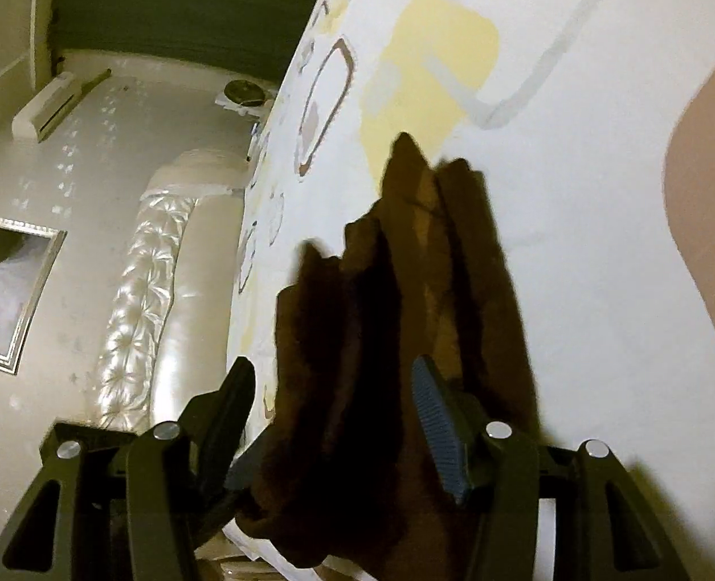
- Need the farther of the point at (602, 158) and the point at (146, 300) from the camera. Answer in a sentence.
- Between the point at (146, 300) and the point at (602, 158), the one that lies farther from the camera is the point at (146, 300).
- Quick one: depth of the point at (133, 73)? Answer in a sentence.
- The point at (133, 73) lies at roughly 2.19 metres from the camera.
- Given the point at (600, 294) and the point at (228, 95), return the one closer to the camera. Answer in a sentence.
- When the point at (600, 294) and the point at (228, 95) are compared by distance to the camera, the closer is the point at (600, 294).
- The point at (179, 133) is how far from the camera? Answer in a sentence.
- The camera is separated from the point at (179, 133) by 2.07 metres.
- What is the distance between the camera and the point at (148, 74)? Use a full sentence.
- The distance from the camera to the point at (148, 74) comes out to 2.24 metres.
